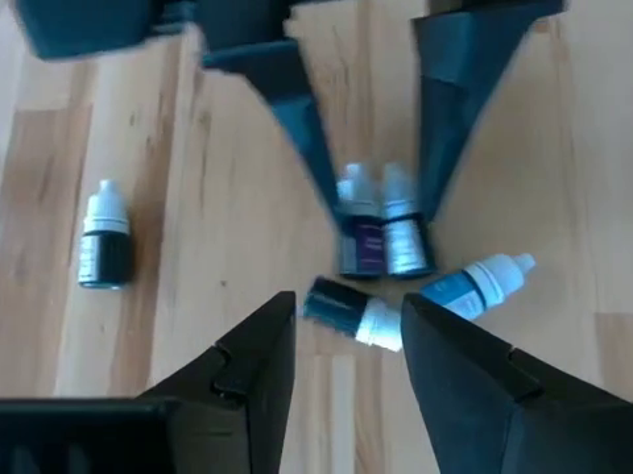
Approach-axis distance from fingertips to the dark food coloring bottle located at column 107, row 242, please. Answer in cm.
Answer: 7.4 cm
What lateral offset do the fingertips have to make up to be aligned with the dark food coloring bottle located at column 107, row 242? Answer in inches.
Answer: 3.9 in to the left
